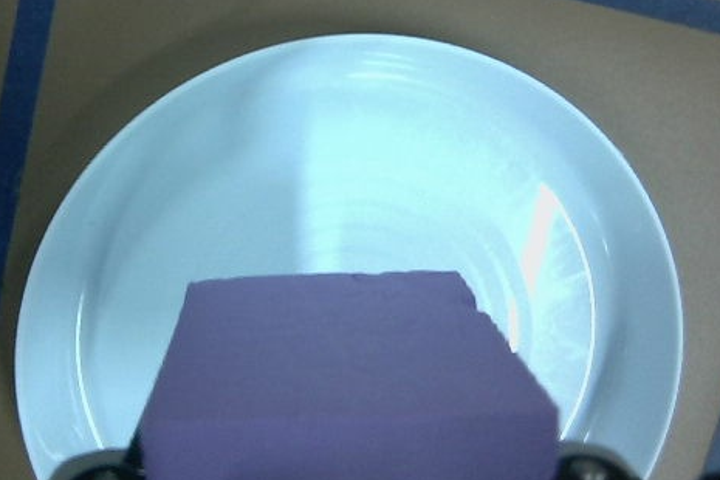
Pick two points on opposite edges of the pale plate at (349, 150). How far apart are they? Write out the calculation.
Real span ≈ 19.2 cm
Edge pixels: (34, 261), (669, 253)
Span in pixels = √((669 − 34)² + (261 − 253)²) = 635 px
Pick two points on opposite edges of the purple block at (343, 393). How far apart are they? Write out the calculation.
Real span ≈ 6.1 cm
Edge pixels: (152, 393), (544, 393)
Span in pixels = 544 − 152 = 392 px
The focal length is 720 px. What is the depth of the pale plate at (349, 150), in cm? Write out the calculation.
Distance from the camera = focal length × real span ÷ span in pixels = 720 × 19.2 ÷ 635 = 21.8 cm
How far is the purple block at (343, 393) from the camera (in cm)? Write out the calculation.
Distance from the camera = focal length × real span ÷ span in pixels = 720 × 6.1 ÷ 392 = 11.2 cm
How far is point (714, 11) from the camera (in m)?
0.22
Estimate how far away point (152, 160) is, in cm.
21.1
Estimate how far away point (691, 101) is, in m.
0.23
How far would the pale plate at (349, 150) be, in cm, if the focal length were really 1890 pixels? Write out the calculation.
Distance from the camera = focal length × real span ÷ span in pixels = 1890 × 19.2 ÷ 635 = 57.1 cm
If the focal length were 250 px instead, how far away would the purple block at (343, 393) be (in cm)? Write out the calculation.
Distance from the camera = focal length × real span ÷ span in pixels = 250 × 6.1 ÷ 392 = 3.9 cm
